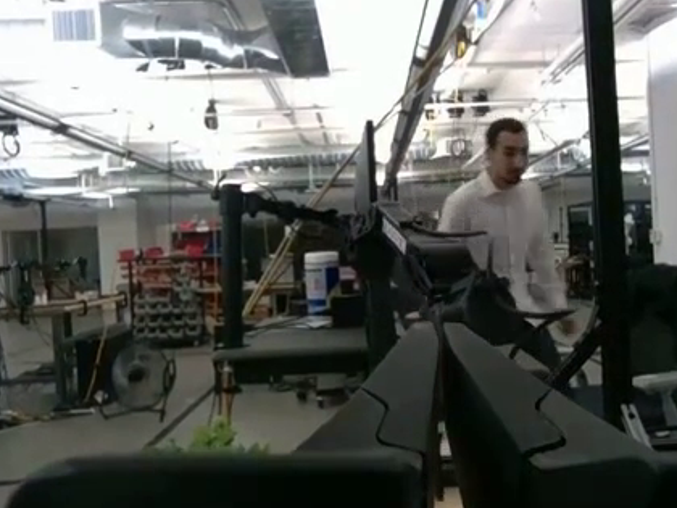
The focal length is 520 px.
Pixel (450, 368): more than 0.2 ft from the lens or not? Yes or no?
yes
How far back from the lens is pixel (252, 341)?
4.3 ft
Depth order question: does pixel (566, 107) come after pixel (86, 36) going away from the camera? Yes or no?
yes
